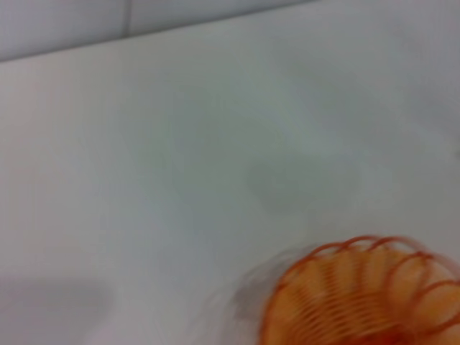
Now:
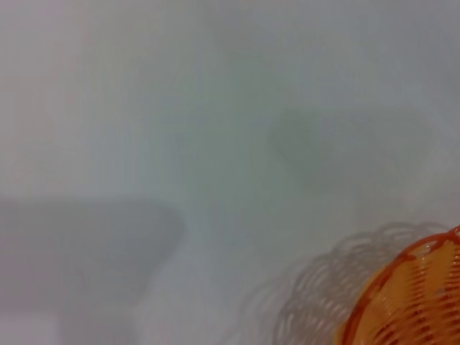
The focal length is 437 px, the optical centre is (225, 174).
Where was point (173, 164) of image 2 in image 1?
[156, 219]
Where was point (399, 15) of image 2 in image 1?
[306, 90]
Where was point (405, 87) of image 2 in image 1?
[316, 142]
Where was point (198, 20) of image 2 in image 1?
[161, 113]
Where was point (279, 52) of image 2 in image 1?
[222, 128]
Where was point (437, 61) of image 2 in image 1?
[338, 120]
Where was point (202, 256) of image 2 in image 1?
[184, 281]
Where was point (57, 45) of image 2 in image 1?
[64, 144]
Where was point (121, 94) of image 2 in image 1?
[113, 173]
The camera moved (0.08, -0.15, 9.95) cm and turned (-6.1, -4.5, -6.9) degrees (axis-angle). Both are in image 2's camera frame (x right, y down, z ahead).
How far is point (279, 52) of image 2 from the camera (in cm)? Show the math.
In image 1: (222, 128)
Lens distortion: small
Corrected for the turn = (222, 128) rotated by (6.1, 4.5, 6.9) degrees = (265, 82)
Parallax in y = 82 - 52 = 30 px
Pixels from centre = 82 - 174 = -92 px
Depth = (focal length × move down - pixels from centre × move ahead) / parallax = (437 × (-0.15) - (-92) × 9.95) / 30 = (-65.55 - (-915.4)) / 30 = 849.85 / 30 = 28.3 cm
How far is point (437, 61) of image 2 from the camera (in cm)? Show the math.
In image 1: (338, 120)
Lens distortion: small
Corrected for the turn = (338, 120) rotated by (6.1, 4.5, 6.9) degrees = (387, 87)
Parallax in x = 387 - 437 = -50 px
Pixels from centre = 387 - 225 = 162 px
Depth = (focal length × move right - pixels from centre × move ahead) / parallax = (437 × 0.08 - 162 × 9.95) / (-50) = (34.96 - 1611.9) / (-50) = -1576.94 / (-50) = 31.5 cm
